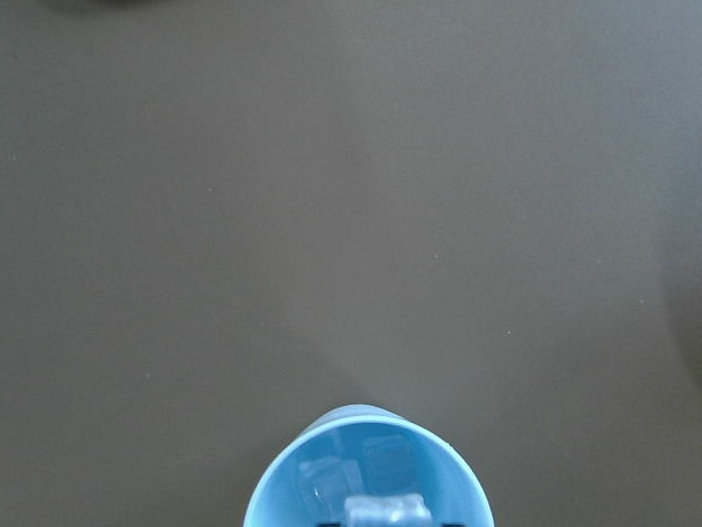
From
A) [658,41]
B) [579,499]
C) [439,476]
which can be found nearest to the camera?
[439,476]

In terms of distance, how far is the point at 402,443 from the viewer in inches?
9.28

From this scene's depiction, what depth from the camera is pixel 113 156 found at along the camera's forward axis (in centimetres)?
25.2

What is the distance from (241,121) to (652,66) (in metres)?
0.203

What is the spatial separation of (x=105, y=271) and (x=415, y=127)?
6.32 inches

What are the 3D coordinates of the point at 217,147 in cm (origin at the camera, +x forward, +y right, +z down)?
(25.4, -6.4, -5.5)

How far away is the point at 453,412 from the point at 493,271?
6.8 cm

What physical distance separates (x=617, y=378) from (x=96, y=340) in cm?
24.1

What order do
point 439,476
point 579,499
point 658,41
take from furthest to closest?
point 658,41 > point 579,499 > point 439,476

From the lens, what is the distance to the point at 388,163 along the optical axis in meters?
0.255

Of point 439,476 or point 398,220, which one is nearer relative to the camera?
point 439,476

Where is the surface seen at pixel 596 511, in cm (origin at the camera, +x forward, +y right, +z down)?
(24.3, 11.1, 11.2)

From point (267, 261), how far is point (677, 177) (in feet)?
0.659

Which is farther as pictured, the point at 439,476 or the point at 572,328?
the point at 572,328

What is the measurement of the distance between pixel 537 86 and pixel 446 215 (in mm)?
79

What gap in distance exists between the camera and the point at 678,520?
0.799ft

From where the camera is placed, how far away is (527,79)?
0.261 m

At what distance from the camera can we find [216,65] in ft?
0.844

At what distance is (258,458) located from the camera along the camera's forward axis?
0.241m

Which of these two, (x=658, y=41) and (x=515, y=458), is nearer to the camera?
(x=515, y=458)

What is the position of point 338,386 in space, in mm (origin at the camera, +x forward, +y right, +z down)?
(245, -6, 56)

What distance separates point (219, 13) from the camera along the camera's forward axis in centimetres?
26.0

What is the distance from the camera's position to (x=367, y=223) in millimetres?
252
